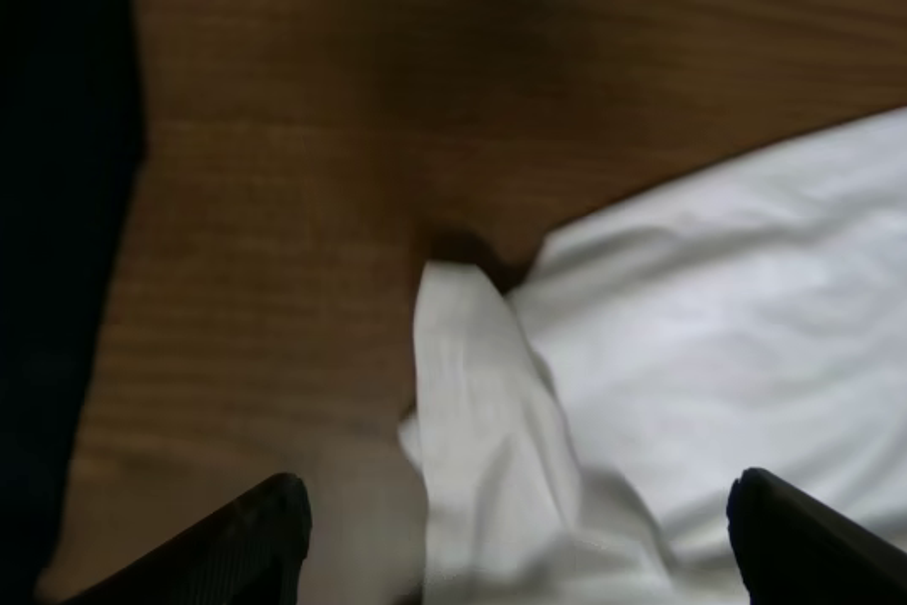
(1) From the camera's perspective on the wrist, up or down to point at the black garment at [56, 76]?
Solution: up
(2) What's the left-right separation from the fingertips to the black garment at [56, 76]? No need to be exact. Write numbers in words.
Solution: left: one hundred seventy-nine millimetres
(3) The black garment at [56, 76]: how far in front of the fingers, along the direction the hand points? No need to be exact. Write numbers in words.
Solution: one hundred fifty-six millimetres
